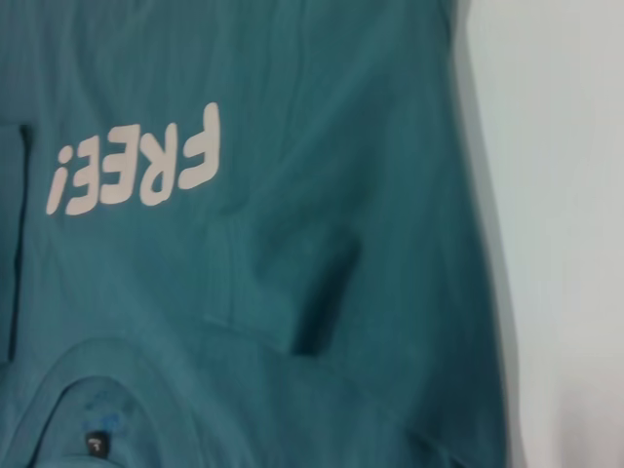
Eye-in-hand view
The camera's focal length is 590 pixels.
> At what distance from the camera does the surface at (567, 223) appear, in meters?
0.216
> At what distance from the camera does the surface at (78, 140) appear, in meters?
0.431
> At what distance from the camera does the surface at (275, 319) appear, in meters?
0.276
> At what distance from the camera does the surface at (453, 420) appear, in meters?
0.226
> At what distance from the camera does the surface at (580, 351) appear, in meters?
0.206
